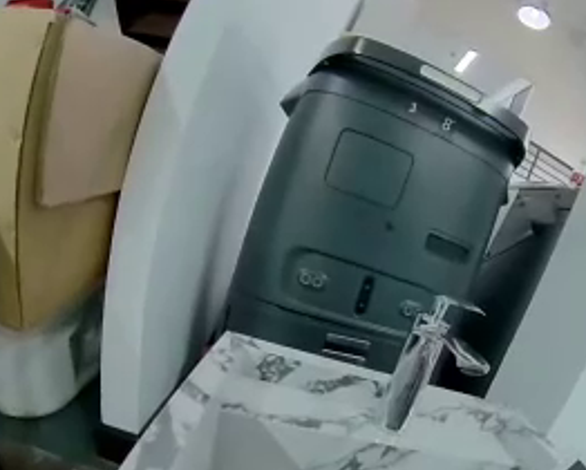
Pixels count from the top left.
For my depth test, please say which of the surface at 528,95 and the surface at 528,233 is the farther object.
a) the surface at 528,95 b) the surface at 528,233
a
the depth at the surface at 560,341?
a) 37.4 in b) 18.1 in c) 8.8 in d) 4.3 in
b
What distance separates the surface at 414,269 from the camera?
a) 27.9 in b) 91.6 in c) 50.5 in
a
